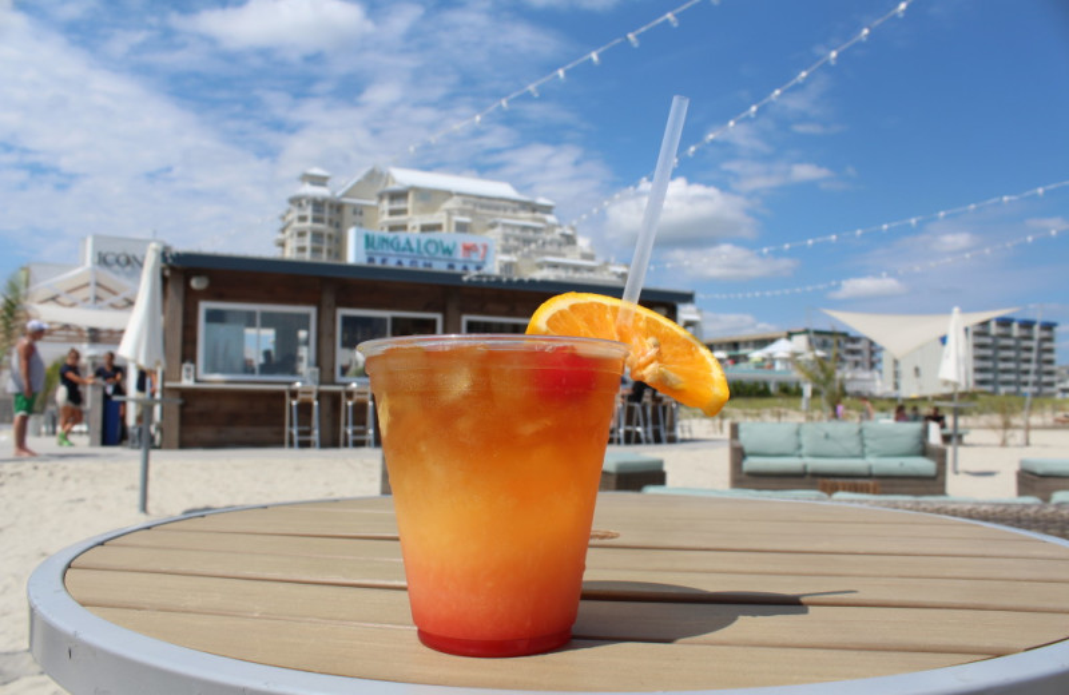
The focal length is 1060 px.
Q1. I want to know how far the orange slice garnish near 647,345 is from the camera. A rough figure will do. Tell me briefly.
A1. Maybe 38cm.

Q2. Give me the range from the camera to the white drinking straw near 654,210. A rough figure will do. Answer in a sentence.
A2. I'd estimate 37cm.

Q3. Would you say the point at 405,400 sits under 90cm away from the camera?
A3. Yes

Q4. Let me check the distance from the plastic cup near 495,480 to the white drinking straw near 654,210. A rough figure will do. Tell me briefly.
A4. Close to 11cm.

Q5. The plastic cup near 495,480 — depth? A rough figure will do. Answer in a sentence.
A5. The plastic cup near 495,480 sits about 35cm away.

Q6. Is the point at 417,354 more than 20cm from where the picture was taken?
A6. Yes

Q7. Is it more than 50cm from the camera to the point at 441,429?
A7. No

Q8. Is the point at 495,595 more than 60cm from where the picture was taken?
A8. No

